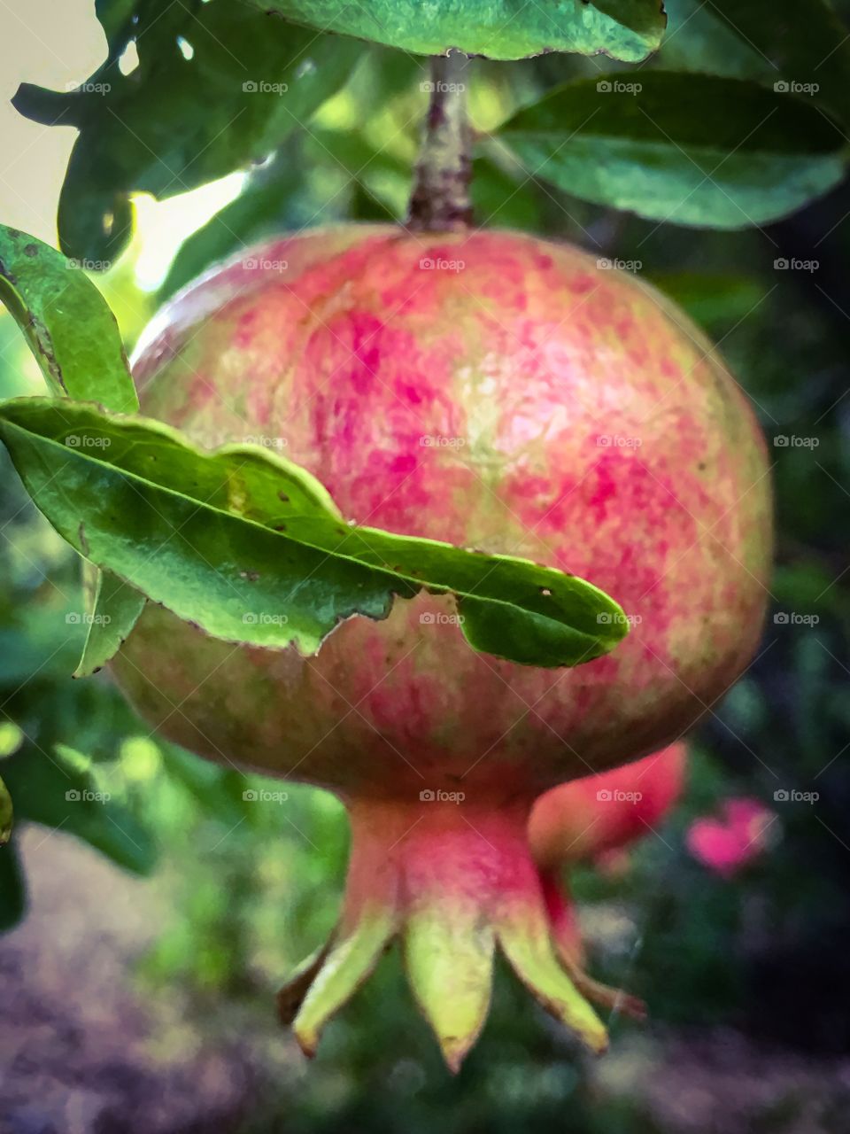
How wide must the gripper open to fit around the pomegranate fruit at pixel (489, 469)? Reply in plain English.
The pomegranate fruit at pixel (489, 469): about 79 mm.
Along the viewing direction, how far away is the fruit stem at pixel (444, 152)? Reply in plain English.
Approximately 269 mm.
The fruit stem at pixel (444, 152) — how wide is it in reality? Reply in plain English.
Just about 7 mm.
